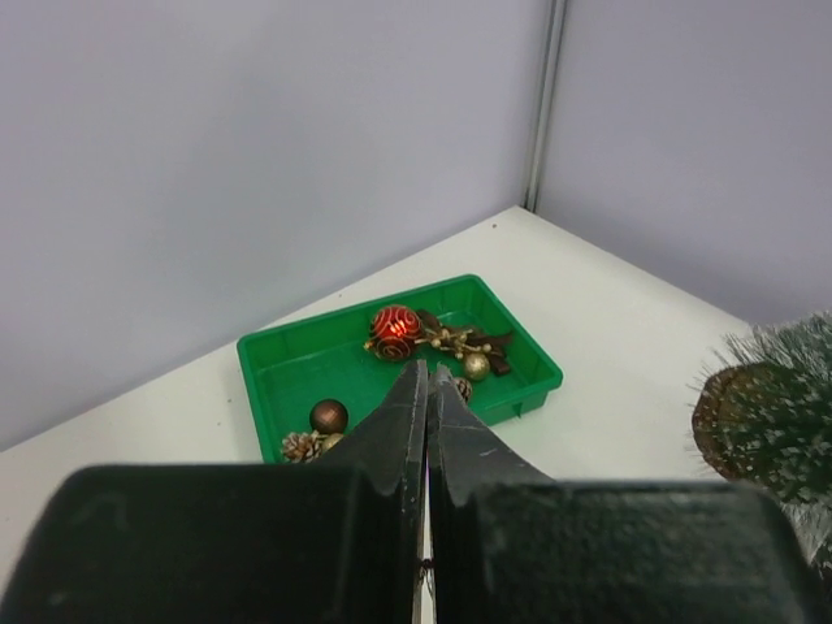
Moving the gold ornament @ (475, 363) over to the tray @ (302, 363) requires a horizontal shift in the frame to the left.
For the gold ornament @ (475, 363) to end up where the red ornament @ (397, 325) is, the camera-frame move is 0.107 m left, 0.051 m up and 0.006 m forward.
